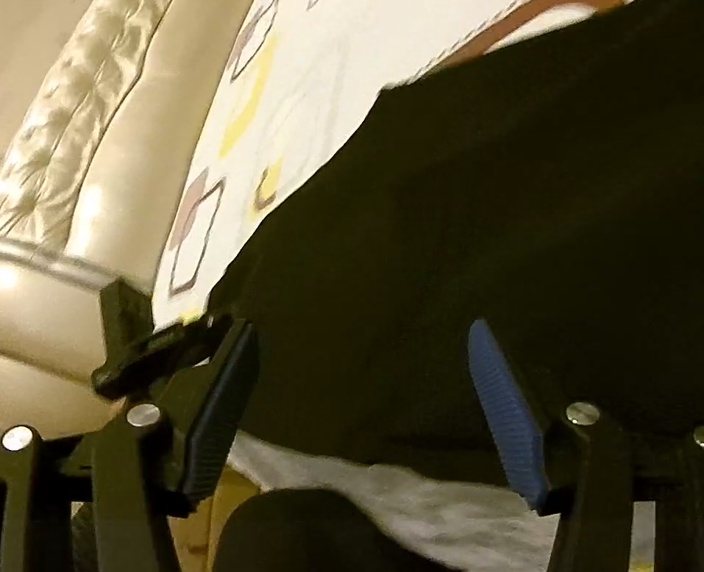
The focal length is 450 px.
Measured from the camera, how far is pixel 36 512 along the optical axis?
5.5cm

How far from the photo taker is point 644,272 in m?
0.137

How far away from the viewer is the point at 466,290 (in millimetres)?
209

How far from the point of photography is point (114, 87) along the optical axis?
1.137 metres

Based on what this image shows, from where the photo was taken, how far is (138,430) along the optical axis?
0.242 ft

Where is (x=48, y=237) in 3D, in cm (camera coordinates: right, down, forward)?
(-78.1, -9.2, 97.8)

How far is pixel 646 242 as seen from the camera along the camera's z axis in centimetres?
13.8

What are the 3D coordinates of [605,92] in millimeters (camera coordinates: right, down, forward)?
(109, -79, 159)

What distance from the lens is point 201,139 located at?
115.5 centimetres

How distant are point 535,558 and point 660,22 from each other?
237 millimetres

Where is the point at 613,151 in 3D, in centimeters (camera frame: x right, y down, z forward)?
(10.6, -5.1, 15.6)

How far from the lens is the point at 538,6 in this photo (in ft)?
0.699

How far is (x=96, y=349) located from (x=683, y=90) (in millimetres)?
1164

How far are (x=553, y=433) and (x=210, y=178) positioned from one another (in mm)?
904

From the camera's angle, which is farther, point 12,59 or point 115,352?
point 12,59

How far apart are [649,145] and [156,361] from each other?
42.2cm

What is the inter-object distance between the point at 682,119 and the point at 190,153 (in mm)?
1235

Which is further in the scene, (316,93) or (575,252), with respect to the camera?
(316,93)

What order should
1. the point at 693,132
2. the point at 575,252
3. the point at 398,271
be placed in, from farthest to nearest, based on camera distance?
the point at 398,271
the point at 575,252
the point at 693,132

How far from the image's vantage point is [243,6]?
4.353ft

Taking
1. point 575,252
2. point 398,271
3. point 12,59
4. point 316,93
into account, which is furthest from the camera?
point 12,59

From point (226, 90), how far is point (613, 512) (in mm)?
1215

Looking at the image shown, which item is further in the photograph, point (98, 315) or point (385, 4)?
point (98, 315)
